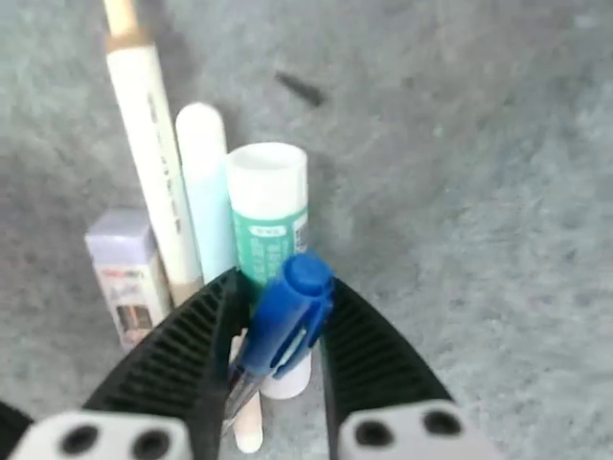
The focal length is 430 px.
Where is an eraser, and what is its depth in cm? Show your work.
Location: (125, 273)
Endpoints: (99, 285), (162, 266)
Size in the image = sqrt((162 - 99)^2 + (285 - 266)^2) = 66 px
True size ≈ 1.9 cm
Depth = focal length * true size / size in the image = 430 * 1.9 / 66 = 12.4 cm
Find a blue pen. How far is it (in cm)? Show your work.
Location: (285, 321)
Endpoints: (248, 328), (304, 357)
Size in the image = sqrt((304 - 248)^2 + (357 - 328)^2) = 63 px
True size ≈ 1.6 cm
Depth = focal length * true size / size in the image = 430 * 1.6 / 63 = 10.9 cm
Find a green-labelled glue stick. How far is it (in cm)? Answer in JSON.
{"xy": [270, 205], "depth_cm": 10.2}
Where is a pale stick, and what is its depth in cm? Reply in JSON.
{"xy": [206, 183], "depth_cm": 10.9}
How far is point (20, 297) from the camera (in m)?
0.14
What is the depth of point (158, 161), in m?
0.10
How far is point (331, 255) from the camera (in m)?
0.13
